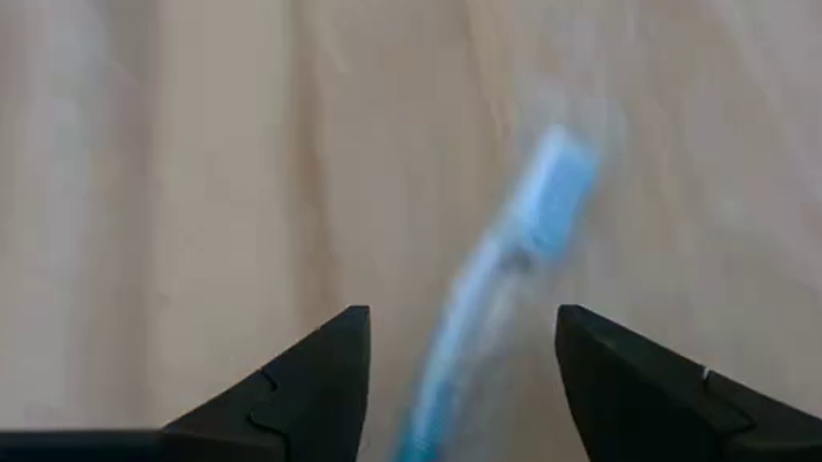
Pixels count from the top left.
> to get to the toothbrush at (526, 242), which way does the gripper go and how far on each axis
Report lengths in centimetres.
Right: 1.9 cm; up: 0.7 cm; forward: 2.8 cm
